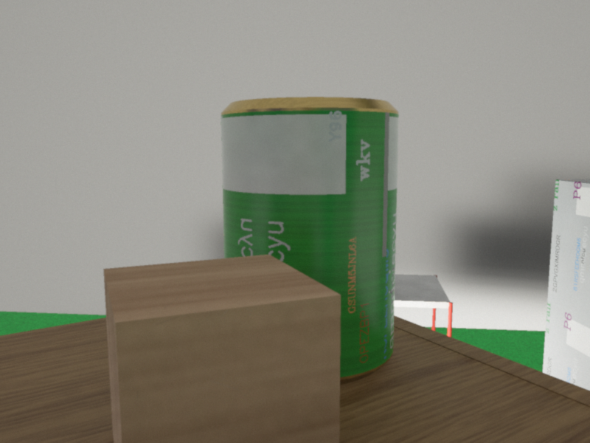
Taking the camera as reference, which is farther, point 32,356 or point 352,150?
point 32,356

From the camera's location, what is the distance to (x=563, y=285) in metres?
0.554

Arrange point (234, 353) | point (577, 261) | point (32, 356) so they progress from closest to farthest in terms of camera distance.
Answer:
point (234, 353), point (32, 356), point (577, 261)

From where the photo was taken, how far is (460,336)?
4388 mm

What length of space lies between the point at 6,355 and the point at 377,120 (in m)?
0.192

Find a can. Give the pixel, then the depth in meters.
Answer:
(320,205), 0.191 meters

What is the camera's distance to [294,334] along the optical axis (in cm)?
13.2

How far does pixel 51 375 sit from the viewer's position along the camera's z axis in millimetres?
217

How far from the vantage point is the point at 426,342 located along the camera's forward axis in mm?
251

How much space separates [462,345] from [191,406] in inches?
6.30

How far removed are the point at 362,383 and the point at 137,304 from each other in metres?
0.112

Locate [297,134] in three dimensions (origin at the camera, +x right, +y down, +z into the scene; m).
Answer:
(0.001, -0.031, 0.188)

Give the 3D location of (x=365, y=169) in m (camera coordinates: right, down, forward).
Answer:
(0.026, -0.019, 0.195)

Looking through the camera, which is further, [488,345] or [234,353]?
[488,345]

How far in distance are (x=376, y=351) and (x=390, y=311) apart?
1.8cm

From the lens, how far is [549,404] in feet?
0.625

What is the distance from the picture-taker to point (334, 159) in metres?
0.189

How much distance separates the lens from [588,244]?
1.687 feet
